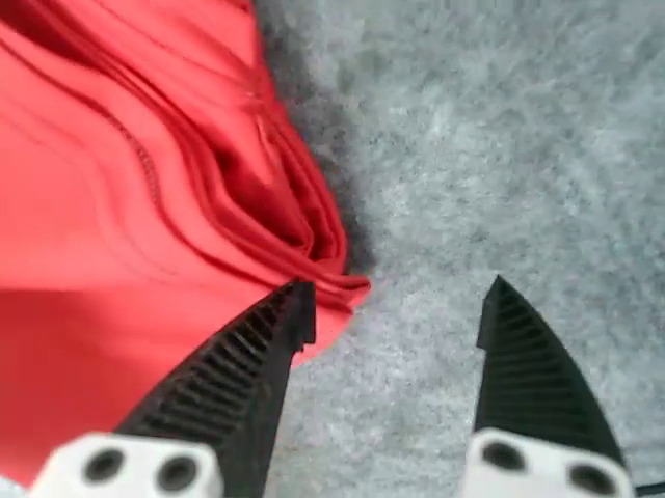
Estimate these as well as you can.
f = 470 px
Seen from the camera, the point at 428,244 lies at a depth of 14.6cm.
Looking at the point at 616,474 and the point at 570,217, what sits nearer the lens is the point at 616,474.
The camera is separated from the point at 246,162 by 13.4cm.
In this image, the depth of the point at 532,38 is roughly 11.9cm.
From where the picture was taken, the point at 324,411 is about 18.3cm away.
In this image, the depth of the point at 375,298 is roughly 15.7cm.
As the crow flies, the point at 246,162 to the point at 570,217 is 9.4cm.
